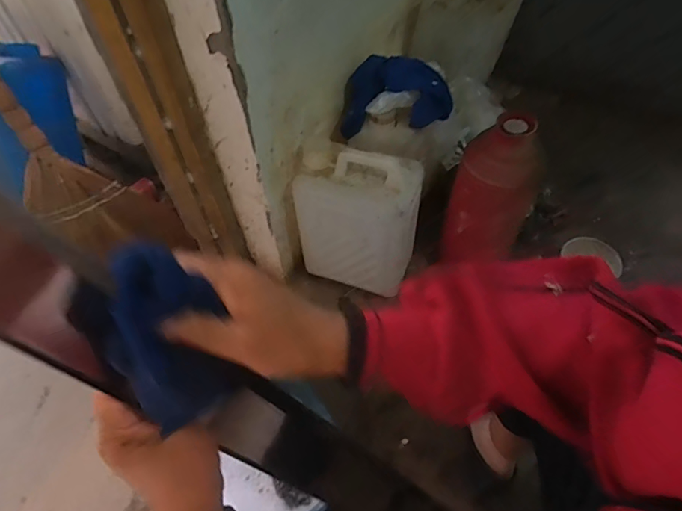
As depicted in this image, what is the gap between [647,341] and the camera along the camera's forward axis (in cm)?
26.9

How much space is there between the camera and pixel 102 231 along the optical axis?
1033 millimetres

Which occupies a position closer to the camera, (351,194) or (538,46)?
(351,194)

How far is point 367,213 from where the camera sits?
0.806 metres

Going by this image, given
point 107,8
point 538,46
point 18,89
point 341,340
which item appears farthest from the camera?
point 538,46

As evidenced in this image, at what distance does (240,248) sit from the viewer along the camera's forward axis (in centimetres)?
101.0

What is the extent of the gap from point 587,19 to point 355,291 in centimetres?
92.8

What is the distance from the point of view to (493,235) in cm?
89.4

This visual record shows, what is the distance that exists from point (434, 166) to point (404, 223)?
29.7 cm

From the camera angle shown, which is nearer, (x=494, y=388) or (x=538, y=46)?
(x=494, y=388)

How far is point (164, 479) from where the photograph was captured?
28.8 centimetres

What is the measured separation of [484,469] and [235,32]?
0.805 metres

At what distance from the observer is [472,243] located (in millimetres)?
929

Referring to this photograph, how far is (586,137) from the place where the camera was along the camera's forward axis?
1.305 meters

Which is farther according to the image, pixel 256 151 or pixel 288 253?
pixel 288 253

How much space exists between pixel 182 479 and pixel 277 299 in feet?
0.454

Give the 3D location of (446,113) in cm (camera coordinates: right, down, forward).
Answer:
(21.0, -28.5, 90.1)

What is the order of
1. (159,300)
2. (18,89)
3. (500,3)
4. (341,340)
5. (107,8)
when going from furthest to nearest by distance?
(500,3) → (18,89) → (107,8) → (341,340) → (159,300)

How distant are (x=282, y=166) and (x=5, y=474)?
761 mm

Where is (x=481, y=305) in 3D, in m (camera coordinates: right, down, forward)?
(0.090, 0.032, 0.290)

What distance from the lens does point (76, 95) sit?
1091mm

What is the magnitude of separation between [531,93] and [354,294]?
899 millimetres

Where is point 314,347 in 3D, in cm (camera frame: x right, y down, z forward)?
(-1.6, 5.6, 27.3)
